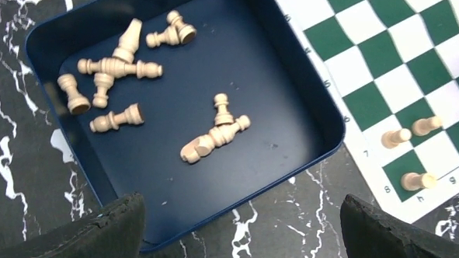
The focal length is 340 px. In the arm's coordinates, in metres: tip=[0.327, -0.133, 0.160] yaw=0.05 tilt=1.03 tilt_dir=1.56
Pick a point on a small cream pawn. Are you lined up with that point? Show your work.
Small cream pawn: pixel (108, 122)
Going straight down, the gripper lands at: (229, 204)
Error right in the image ≈ -0.099 m
Error up in the image ≈ 0.067 m
Image right, in the arm's axes = (cos(yaw), sin(yaw)) = (cos(0.05), sin(0.05)) = (0.999, 0.050)
Image up, in the arm's axes = (-sin(yaw), cos(yaw)) = (-0.050, 0.999)
Move = error right × image right + error up × image up = -0.099 × (0.999, 0.050) + 0.067 × (-0.050, 0.999) = (-0.102, 0.062) m
New position = tip + move = (0.327, -0.133) + (-0.102, 0.062) = (0.225, -0.071) m
Distance to move = √((-0.102)² + 0.062²) = 0.119 m
Lined up (within 0.02 m)? 0.119 ≥ 0.02, so no
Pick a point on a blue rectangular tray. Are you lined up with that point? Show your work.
Blue rectangular tray: pixel (242, 61)
Going straight down, the gripper lands at: (229, 204)
Error right in the image ≈ 0.013 m
Error up in the image ≈ 0.131 m
Image right, in the arm's axes = (cos(yaw), sin(yaw)) = (cos(0.05), sin(0.05)) = (0.999, 0.050)
Image up, in the arm's axes = (-sin(yaw), cos(yaw)) = (-0.050, 0.999)
Move = error right × image right + error up × image up = 0.013 × (0.999, 0.050) + 0.131 × (-0.050, 0.999) = (0.006, 0.132) m
New position = tip + move = (0.327, -0.133) + (0.006, 0.132) = (0.333, -0.001) m
Distance to move = √(0.006² + 0.132²) = 0.132 m
Lined up (within 0.02 m)? 0.132 ≥ 0.02, so no
